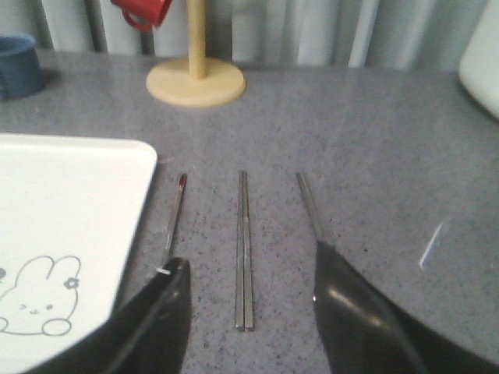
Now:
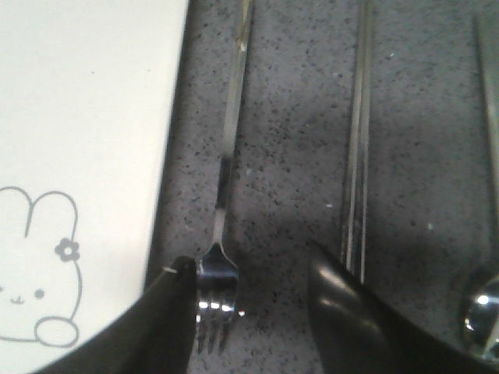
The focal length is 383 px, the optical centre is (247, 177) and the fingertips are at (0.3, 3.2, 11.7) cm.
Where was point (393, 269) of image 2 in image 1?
[269, 279]
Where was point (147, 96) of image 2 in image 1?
[128, 211]
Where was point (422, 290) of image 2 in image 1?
[288, 287]
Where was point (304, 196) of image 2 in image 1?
[215, 249]
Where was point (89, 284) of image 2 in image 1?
[82, 298]
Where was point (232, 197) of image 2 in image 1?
[173, 252]
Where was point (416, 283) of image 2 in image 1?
[284, 284]
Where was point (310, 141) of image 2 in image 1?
[217, 225]
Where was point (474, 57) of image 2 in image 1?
[299, 187]
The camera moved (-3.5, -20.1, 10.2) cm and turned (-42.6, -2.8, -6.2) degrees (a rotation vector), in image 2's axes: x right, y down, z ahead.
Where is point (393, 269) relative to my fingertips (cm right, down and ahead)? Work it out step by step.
In image 1: (269, 279)
Lens distortion: small
With the camera's turn undone = (269, 279) rotated by (42.6, 2.8, 6.2) degrees = (296, -20)
Disparity in y = -20 - 269 = -289 px
Pixels from centre = -20 - 177 = -197 px
Depth = (focal length * move down - pixels from centre * move ahead) / disparity = (383 * (-20.1) - (-197) * 10.2) / (-289) = (-7698.3 - (-2009.4)) / (-289) = -5688.9 / (-289) = 19.7 cm
Right of the camera = (x - centre x) * depth / focal length = (393 - 247) * 19.7 / 383 = 7.5 cm
Down from the camera = (y - centre y) * depth / focal length = (269 - 177) * 19.7 / 383 = 4.7 cm
From the fingertips = (right, down, depth) - fingertips = (7.5, 4.7, 19.7) - (0.3, 3.2, 11.7) = (7.2, 1.5, 8.0) cm
Would closing now pinch that exact spot? no
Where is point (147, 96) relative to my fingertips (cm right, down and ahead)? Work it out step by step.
In image 1: (128, 211)
Lens distortion: small
With the camera's turn undone = (128, 211) rotated by (42.6, 2.8, 6.2) degrees = (135, -132)
Disparity in y = -132 - 96 = -228 px
Pixels from centre = -132 - 177 = -309 px
Depth = (focal length * move down - pixels from centre * move ahead) / disparity = (383 * (-20.1) - (-309) * 10.2) / (-228) = (-7698.3 - (-3151.8)) / (-228) = -4546.5 / (-228) = 19.9 cm
Right of the camera = (x - centre x) * depth / focal length = (147 - 247) * 19.9 / 383 = -5.2 cm
Down from the camera = (y - centre y) * depth / focal length = (96 - 177) * 19.9 / 383 = -4.2 cm
From the fingertips = (right, down, depth) - fingertips = (-5.2, -4.2, 19.9) - (0.3, 3.2, 11.7) = (-5.5, -7.4, 8.2) cm
Would closing now pinch that exact spot? no
